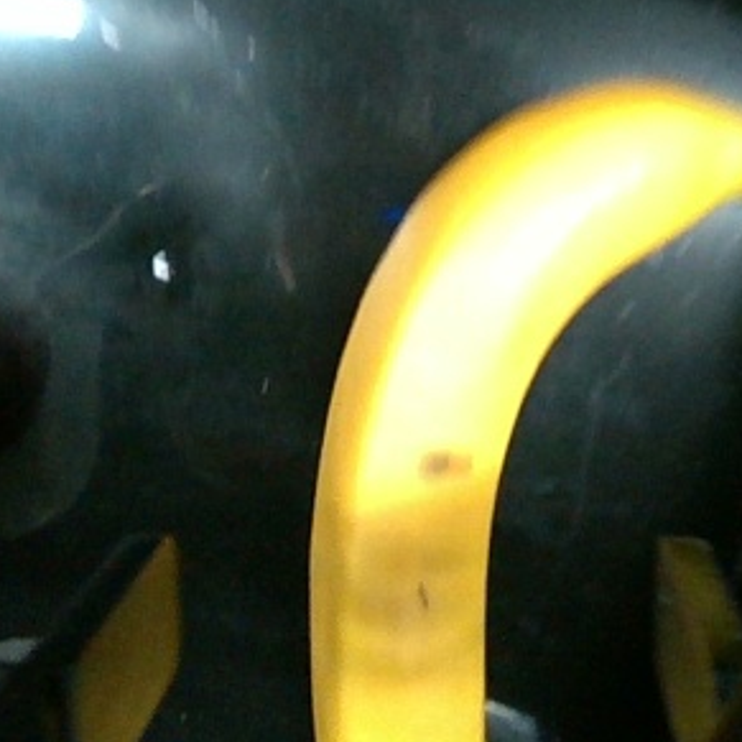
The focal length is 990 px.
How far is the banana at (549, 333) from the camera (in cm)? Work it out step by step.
True size ≈ 14.6 cm
Edge pixels: (316, 741), (688, 93)
Apparent size = √((688 - 316)² + (741 - 93)²) = 747 px
Distance = focal length × true size / apparent size = 990 × 14.6 / 747 = 19.3 cm
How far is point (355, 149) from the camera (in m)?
0.218
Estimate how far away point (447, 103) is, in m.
0.219
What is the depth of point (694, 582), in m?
0.142
